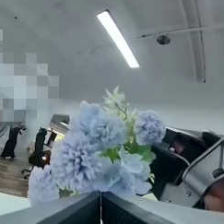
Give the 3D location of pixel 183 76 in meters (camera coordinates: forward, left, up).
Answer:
(3.507, -1.912, 0.954)

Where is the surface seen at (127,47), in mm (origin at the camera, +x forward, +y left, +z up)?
(2320, -277, 1116)

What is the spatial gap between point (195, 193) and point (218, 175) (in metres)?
0.03

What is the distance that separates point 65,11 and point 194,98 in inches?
145.10

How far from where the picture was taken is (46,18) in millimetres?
3179

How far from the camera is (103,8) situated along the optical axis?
8.524 ft

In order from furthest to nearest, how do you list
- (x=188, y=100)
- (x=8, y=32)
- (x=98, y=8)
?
1. (x=8, y=32)
2. (x=188, y=100)
3. (x=98, y=8)

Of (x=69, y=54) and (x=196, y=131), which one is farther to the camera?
(x=69, y=54)

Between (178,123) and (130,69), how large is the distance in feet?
6.87

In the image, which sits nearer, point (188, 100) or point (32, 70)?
point (188, 100)

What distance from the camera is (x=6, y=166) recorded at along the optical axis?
270.6 centimetres

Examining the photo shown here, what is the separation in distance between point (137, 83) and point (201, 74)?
5.948 feet

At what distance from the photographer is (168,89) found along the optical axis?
3.58 m

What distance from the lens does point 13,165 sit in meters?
2.98

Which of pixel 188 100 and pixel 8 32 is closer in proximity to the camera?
pixel 188 100

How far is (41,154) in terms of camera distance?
283.4cm

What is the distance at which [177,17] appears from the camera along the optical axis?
223.3 cm

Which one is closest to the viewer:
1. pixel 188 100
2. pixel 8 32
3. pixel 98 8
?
pixel 98 8

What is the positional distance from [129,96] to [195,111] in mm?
1896

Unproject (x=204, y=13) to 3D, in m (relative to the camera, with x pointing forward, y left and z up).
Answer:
(1.846, -1.517, 1.640)

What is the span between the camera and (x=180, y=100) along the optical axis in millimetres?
3307

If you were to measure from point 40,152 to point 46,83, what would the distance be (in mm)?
3445

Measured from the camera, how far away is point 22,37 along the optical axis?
402.3cm
